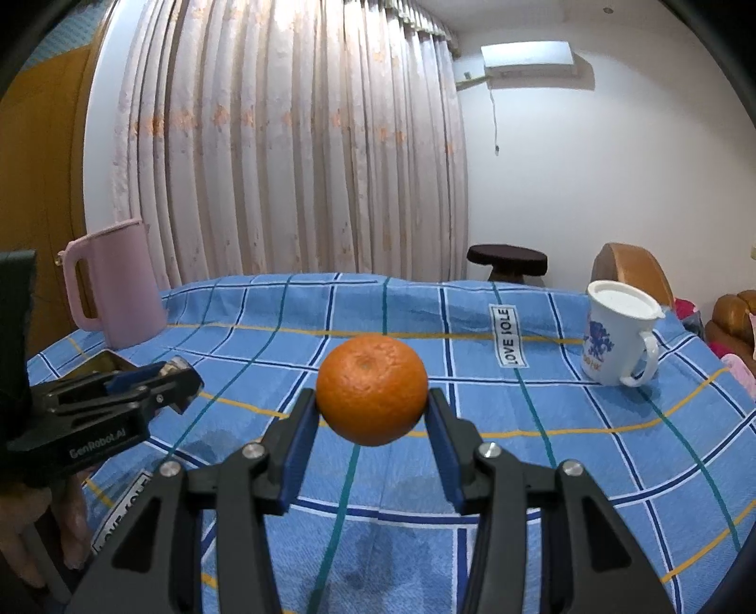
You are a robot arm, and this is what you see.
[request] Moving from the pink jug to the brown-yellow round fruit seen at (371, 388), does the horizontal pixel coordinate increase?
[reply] Yes
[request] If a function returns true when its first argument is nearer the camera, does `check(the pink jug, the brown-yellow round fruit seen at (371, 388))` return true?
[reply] No
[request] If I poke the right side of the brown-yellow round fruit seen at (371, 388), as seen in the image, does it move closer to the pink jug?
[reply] Yes
